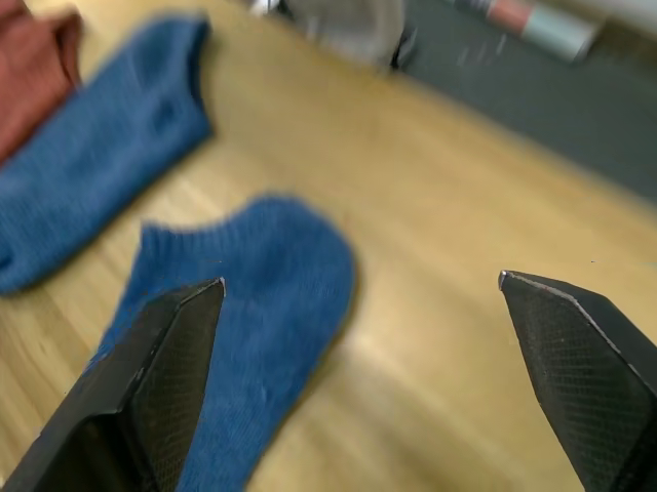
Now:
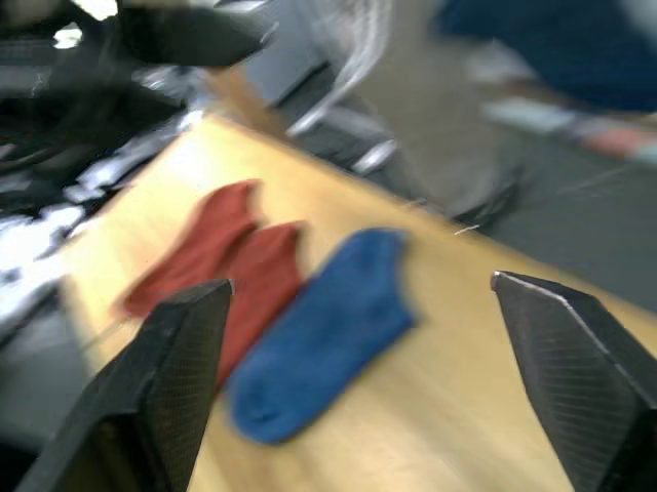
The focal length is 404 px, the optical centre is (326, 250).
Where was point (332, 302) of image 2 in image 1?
[103, 113]
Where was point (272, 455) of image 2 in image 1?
[11, 308]
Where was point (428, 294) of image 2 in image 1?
[229, 100]
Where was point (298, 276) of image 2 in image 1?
[65, 82]
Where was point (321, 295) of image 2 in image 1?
[91, 104]
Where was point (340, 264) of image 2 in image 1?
[118, 62]
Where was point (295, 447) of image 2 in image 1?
[41, 296]
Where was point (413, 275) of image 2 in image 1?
[214, 76]
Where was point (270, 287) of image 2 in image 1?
[24, 96]
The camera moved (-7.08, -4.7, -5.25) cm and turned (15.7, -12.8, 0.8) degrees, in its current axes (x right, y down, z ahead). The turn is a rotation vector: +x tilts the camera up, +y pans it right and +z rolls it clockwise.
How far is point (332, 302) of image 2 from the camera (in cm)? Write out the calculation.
Match in image 1: (103, 113)
Lens distortion: small
With the camera's turn undone = (103, 113) rotated by (-15.7, 12.8, -0.8) degrees = (216, 238)
Parallax in x = 216 - 332 = -116 px
Pixels from centre = 216 - 326 = -110 px
Depth = (focal length × move right - pixels from centre × move ahead) / parallax = (404 × (-7.08) - (-110) × (-5.25)) / (-116) = (-2860.32 - 577.5) / (-116) = -3437.82 / (-116) = 29.6 cm
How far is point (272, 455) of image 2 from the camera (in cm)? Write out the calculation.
Match in image 1: (11, 308)
Lens distortion: small
With the camera's turn undone = (11, 308) rotated by (-15.7, 12.8, -0.8) degrees = (121, 416)
Parallax in x = 121 - 272 = -151 px
Pixels from centre = 121 - 326 = -205 px
Depth = (focal length × move right - pixels from centre × move ahead) / parallax = (404 × (-7.08) - (-205) × (-5.25)) / (-151) = (-2860.32 - 1076.25) / (-151) = -3936.57 / (-151) = 26.1 cm
